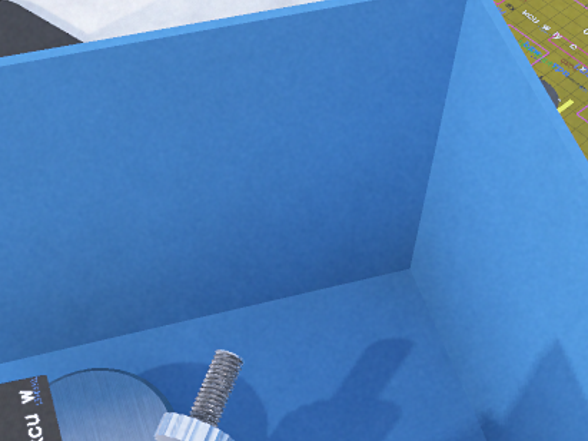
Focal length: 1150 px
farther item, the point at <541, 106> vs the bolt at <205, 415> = bolt at <205, 415>
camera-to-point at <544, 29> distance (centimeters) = 192
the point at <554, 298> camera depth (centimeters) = 50
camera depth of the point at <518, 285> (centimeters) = 53
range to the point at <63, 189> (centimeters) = 54
